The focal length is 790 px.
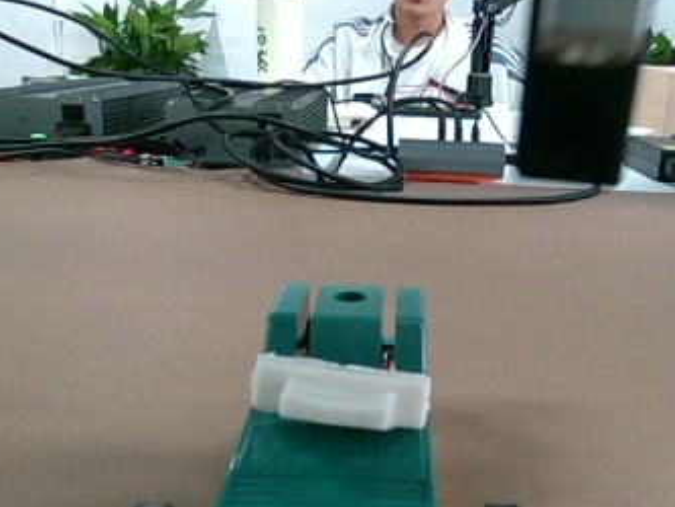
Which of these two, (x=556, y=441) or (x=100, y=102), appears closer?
(x=556, y=441)

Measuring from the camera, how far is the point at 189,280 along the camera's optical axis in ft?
1.25

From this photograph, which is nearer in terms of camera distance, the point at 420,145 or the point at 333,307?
the point at 333,307

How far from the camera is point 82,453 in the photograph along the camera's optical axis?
228mm

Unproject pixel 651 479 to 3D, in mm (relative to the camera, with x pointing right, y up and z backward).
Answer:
(88, -64, -213)

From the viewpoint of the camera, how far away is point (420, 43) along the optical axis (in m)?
1.74

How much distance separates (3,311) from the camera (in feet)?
1.11

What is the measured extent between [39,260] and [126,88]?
40.9cm

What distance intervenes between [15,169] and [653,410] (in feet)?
1.83

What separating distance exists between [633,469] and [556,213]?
340mm

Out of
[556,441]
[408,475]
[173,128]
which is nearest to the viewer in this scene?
[408,475]

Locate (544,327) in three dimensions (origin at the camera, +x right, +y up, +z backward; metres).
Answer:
(0.088, -0.031, -0.329)

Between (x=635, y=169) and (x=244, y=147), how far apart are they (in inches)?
15.79

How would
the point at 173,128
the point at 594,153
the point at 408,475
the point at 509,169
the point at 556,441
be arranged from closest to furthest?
1. the point at 408,475
2. the point at 594,153
3. the point at 556,441
4. the point at 173,128
5. the point at 509,169

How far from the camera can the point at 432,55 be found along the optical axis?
1.74 m

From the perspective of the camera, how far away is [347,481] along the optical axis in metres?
0.16

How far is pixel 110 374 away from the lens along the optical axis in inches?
10.96

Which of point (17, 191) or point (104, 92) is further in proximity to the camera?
point (104, 92)

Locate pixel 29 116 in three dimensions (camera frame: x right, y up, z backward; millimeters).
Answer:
(-277, 123, -731)

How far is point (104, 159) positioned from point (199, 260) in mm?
305

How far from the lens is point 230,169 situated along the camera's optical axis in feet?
2.21

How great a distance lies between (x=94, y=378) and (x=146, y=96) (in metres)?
0.54

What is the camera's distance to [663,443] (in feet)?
0.77
